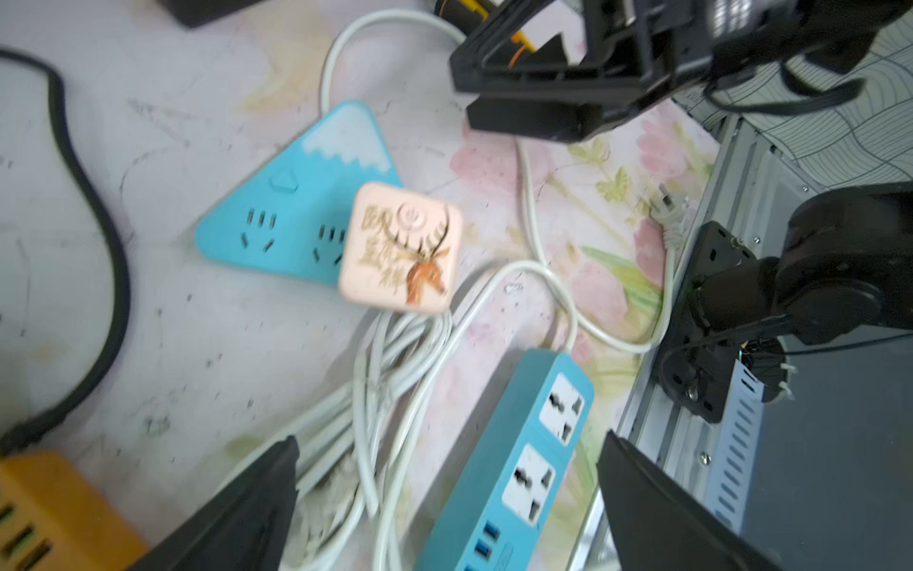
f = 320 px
Only counting the approach direction, the plug is forward of the fingertip plane by 8.3 centimeters.
In the pointing direction, the distance still to close between the jaws and the blue socket is 13.4 centimeters.
I need to move sideways to line up with the blue socket, and the move is 10.0 centimeters to the left.
From the hand's current position, the plug is to the left.
